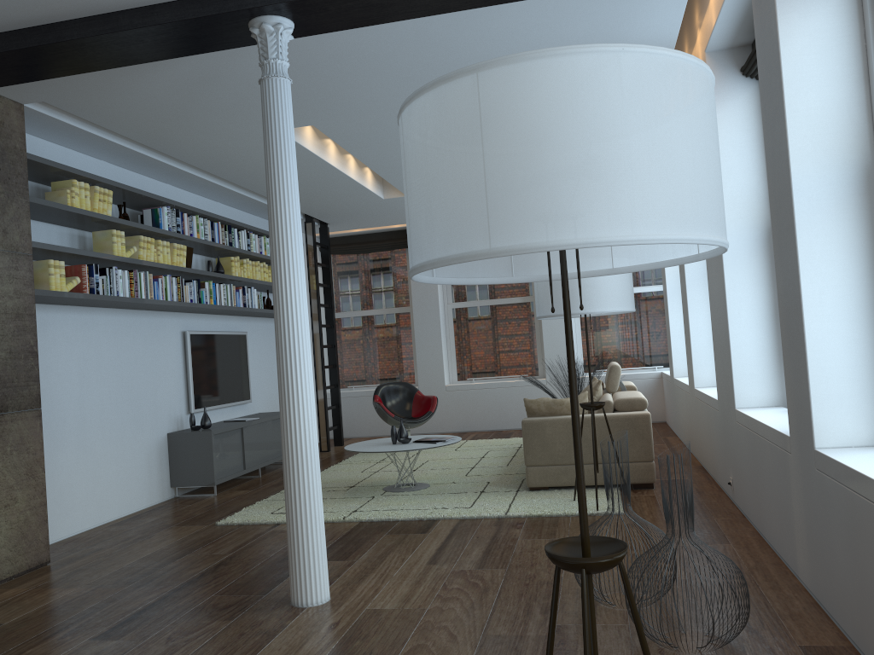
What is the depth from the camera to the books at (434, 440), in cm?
653.3
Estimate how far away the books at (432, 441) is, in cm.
651.5
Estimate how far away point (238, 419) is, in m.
7.983
